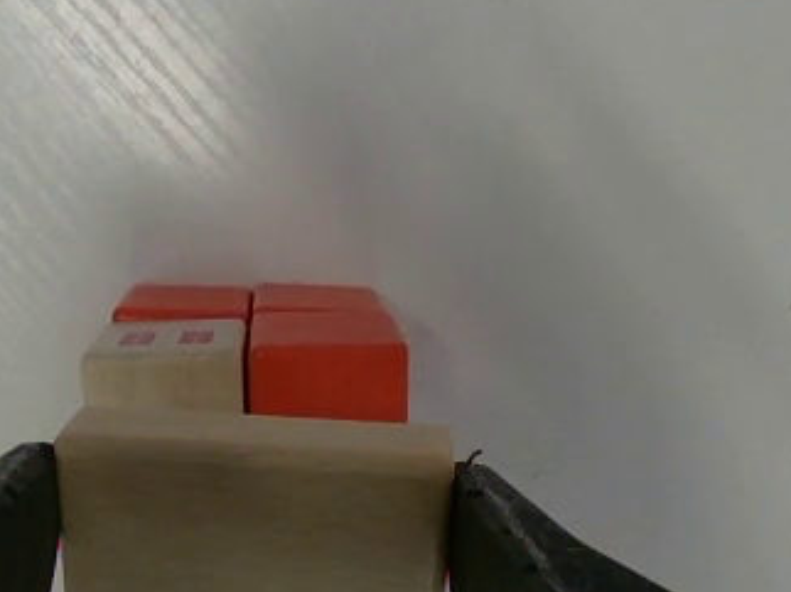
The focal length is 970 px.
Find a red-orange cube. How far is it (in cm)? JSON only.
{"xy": [318, 362], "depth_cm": 18.2}
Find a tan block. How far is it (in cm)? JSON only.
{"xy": [197, 514], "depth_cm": 14.5}
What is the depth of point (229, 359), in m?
0.181
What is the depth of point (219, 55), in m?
0.222
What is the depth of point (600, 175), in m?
0.231
